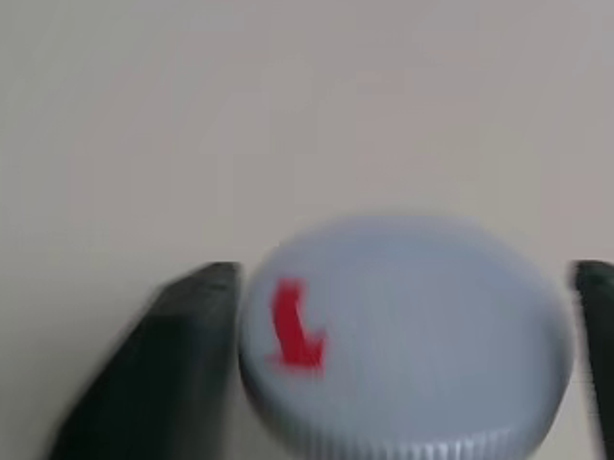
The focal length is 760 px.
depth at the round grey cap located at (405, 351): 4.2 in
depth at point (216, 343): 4.0 in
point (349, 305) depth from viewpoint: 4.4 in
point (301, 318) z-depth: 4.4 in
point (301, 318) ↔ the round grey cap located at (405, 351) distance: 0.6 in
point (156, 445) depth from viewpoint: 3.1 in
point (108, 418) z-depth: 3.2 in
